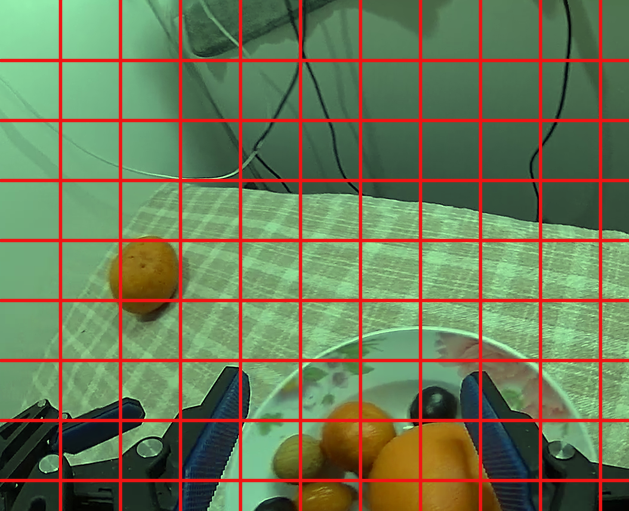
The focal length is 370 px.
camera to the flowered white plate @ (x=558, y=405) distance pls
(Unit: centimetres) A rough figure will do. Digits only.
12
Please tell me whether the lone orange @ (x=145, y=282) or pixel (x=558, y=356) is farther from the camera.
lone orange @ (x=145, y=282)
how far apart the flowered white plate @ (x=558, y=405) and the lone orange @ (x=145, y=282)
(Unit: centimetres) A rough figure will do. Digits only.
31
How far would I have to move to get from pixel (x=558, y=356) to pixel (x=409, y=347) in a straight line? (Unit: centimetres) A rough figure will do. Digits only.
9
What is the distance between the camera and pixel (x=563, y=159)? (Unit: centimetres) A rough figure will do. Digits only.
31
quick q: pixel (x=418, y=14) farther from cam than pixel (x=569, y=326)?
yes
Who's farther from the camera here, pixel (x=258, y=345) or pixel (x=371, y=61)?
pixel (x=371, y=61)
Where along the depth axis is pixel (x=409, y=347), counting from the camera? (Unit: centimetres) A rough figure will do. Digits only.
18
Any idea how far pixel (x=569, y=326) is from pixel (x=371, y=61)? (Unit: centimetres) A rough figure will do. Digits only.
32
